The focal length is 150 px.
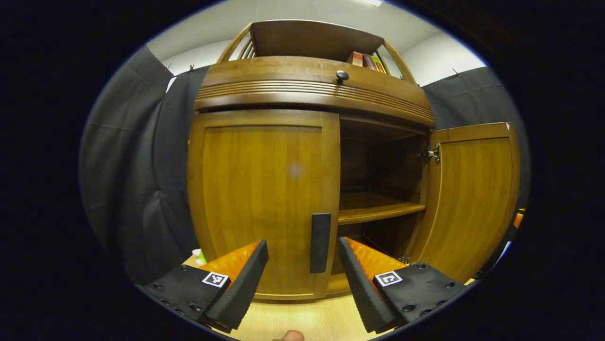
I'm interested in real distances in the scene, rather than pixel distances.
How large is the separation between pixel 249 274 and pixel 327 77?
0.35 metres

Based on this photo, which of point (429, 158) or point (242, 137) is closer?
point (242, 137)

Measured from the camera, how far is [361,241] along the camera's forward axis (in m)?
0.60

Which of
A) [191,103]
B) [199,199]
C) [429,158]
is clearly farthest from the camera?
[191,103]

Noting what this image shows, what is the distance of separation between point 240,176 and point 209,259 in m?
0.23

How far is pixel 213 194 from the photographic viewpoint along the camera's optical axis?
0.23m

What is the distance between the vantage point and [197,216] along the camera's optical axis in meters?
0.22

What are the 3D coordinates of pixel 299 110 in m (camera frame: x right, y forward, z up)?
(-0.004, 0.245, 0.124)

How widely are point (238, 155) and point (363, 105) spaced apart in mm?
255

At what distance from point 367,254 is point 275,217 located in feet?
0.58

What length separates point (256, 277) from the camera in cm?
9.4

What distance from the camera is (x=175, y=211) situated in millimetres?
630

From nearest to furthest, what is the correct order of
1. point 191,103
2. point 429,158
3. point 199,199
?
point 199,199
point 429,158
point 191,103

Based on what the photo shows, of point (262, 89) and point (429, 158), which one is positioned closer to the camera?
point (262, 89)

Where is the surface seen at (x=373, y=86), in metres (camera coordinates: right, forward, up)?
(0.159, 0.256, 0.215)

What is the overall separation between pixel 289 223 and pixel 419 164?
0.39 metres

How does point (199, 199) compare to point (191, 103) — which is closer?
point (199, 199)

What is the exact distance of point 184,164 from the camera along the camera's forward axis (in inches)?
26.72

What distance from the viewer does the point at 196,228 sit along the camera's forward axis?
22.3 centimetres

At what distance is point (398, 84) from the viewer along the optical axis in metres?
0.27

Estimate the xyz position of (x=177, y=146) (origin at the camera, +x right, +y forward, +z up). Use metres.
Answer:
(-0.736, 0.662, 0.180)

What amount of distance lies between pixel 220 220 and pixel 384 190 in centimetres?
55.0

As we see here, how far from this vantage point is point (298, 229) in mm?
252
